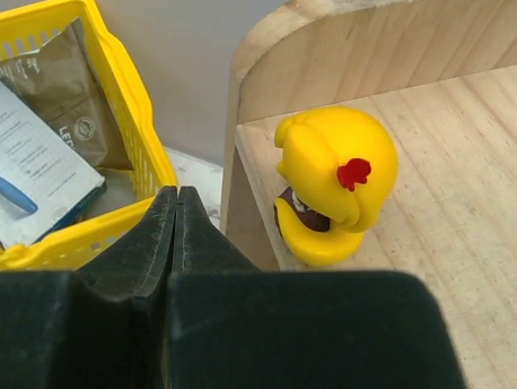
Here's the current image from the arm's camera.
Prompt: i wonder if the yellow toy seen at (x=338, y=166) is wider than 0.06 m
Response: No.

